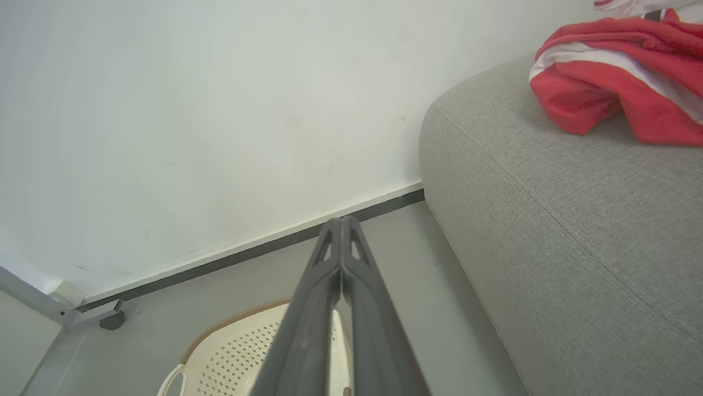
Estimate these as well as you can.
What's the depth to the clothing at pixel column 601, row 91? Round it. ~22 cm
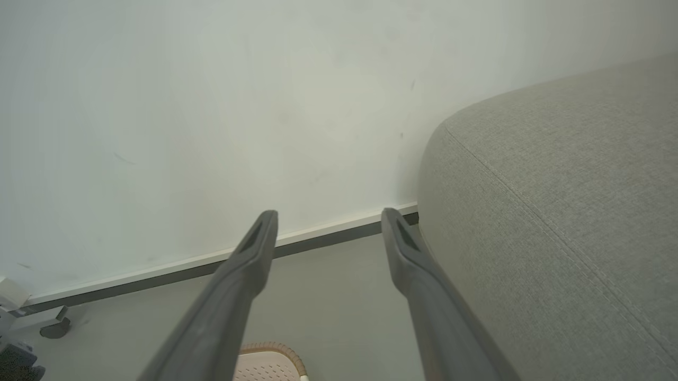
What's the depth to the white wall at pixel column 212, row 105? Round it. ~46 cm
